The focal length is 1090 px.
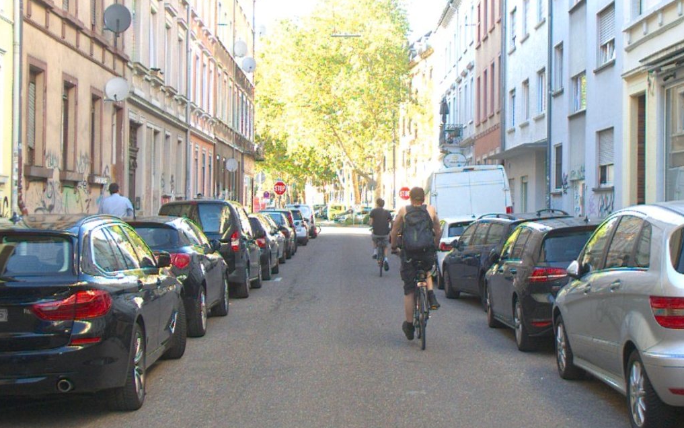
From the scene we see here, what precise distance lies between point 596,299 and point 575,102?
20.7 meters

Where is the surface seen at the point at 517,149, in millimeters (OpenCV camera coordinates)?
(5432, -1922, 33512)

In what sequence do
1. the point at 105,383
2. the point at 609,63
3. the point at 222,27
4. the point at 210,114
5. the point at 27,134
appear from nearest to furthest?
the point at 105,383, the point at 27,134, the point at 609,63, the point at 210,114, the point at 222,27

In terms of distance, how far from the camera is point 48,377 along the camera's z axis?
297 inches

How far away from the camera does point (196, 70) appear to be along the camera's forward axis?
143 feet

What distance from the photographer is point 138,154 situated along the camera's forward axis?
3208 cm

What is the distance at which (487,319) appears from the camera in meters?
16.0

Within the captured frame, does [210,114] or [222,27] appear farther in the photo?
[222,27]

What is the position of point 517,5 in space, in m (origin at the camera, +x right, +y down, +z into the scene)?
(6.08, -6.86, 37.39)

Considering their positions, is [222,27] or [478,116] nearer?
[478,116]

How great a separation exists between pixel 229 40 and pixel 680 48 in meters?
38.8

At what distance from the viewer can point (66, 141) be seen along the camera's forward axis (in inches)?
942

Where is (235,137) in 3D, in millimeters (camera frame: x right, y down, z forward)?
(-5655, -3873, 57925)

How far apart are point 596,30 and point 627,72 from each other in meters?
3.51

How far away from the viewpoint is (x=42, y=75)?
2154 cm

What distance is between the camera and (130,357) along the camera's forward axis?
795 centimetres

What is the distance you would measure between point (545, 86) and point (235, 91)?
27.6 metres

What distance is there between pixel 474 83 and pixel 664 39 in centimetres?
2961

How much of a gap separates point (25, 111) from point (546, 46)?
1721cm

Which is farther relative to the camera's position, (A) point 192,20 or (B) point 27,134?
(A) point 192,20

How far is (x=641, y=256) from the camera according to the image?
8020mm

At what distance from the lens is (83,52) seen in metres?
24.6

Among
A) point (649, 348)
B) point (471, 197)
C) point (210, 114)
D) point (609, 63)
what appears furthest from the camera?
point (210, 114)
